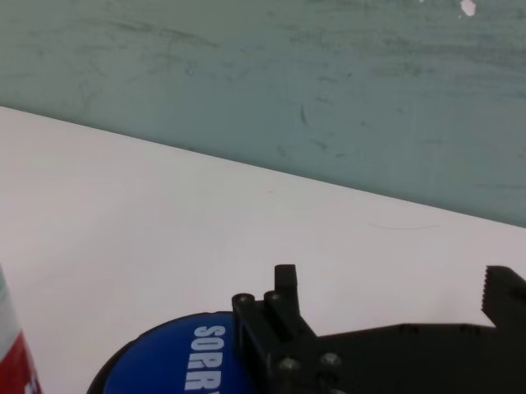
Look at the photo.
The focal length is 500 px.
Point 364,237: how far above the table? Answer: 0.000 metres.
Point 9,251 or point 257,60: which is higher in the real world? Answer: Point 257,60.
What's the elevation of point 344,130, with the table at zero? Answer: 0.041 metres.
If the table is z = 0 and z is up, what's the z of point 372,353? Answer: 0.076 metres.
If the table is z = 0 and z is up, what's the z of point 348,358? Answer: 0.076 metres.
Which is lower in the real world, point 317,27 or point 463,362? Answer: Point 463,362.
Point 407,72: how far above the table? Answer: 0.085 metres.
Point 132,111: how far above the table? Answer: 0.023 metres.
